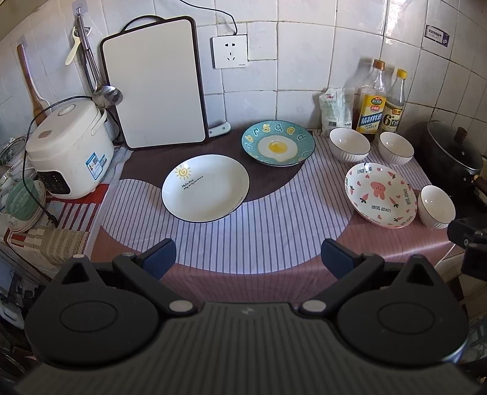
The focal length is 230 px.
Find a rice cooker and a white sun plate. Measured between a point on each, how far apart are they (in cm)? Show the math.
Rice cooker: pixel (68, 149), depth ≈ 41.5 cm
White sun plate: pixel (205, 187), depth ≈ 51.8 cm
Difference in the image plane ≈ 34.0 cm
Depth difference = 51.8 - 41.5 = 10.3 cm
Straight-line distance = sqrt(difference in the image plane^2 + depth difference^2) = sqrt(34.0^2 + 10.3^2) = 35.5 cm
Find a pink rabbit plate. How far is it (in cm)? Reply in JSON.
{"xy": [380, 194], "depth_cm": 47.6}
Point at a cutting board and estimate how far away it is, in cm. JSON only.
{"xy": [155, 91], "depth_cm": 52.9}
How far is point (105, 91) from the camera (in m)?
0.481
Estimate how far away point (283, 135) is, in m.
0.637
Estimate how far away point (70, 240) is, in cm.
43.5
